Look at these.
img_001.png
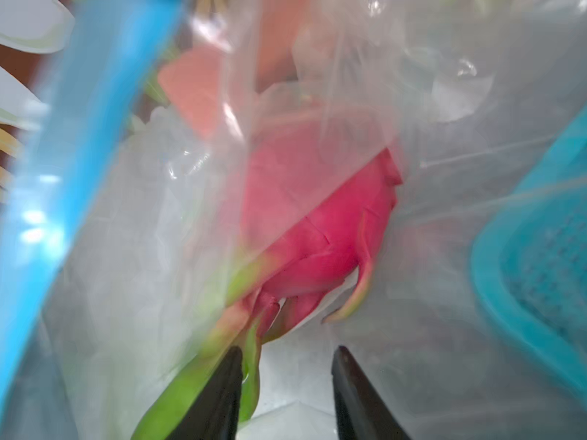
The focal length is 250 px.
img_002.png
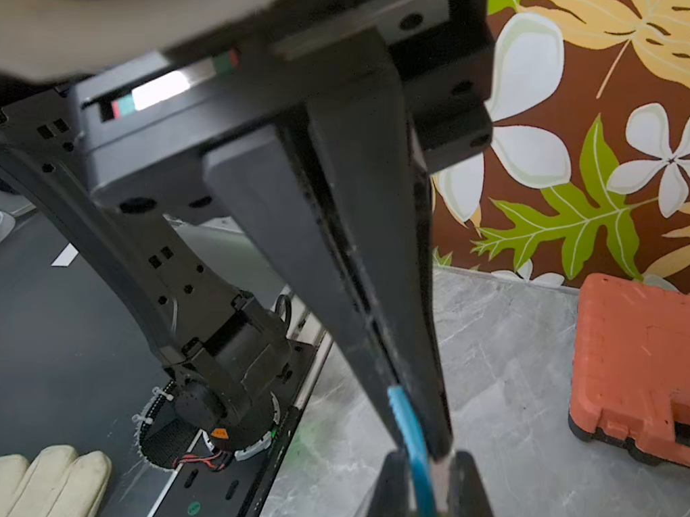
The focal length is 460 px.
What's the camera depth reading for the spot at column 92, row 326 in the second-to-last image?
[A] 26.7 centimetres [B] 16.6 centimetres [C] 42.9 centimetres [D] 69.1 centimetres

A

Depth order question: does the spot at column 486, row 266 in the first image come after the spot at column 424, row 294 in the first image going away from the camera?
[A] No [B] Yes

A

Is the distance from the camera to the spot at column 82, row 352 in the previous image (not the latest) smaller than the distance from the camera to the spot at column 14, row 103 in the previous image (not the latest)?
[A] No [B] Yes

B

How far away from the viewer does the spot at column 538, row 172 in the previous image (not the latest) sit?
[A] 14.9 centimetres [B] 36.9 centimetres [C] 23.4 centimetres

A

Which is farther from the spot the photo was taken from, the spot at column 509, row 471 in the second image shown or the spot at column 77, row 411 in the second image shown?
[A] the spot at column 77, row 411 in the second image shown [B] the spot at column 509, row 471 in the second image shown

A

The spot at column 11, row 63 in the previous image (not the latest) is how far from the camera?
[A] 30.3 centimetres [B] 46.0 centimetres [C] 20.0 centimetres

A

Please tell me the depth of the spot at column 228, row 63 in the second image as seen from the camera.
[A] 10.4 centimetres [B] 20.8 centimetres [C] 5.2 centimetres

A

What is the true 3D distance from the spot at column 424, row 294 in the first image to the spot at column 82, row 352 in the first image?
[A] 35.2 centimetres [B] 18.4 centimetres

A

